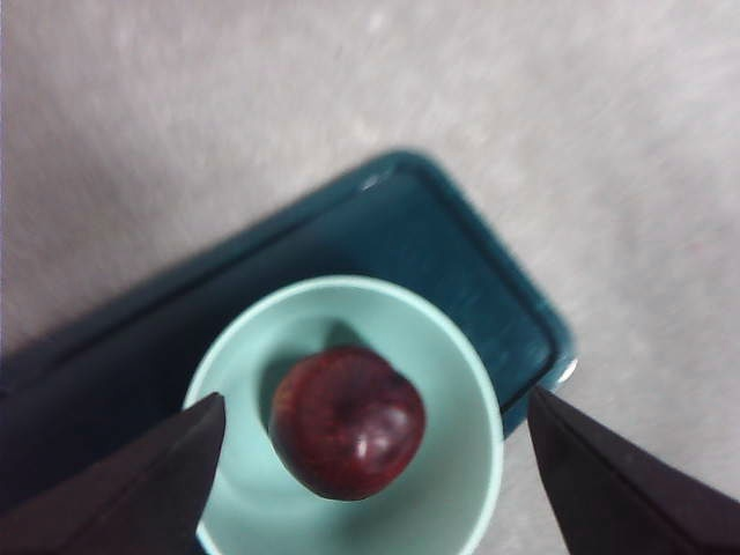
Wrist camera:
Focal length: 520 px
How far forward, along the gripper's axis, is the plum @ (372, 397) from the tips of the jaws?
Approximately 0.066 meters.
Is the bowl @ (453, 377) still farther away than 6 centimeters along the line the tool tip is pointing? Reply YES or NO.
YES.
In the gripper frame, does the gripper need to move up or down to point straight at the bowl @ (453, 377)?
Down.
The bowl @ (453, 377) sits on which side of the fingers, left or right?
Right.
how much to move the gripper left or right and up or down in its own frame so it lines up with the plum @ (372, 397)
Left by 0.003 meters / down by 0.042 meters.
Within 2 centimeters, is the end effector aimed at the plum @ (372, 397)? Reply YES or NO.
NO.
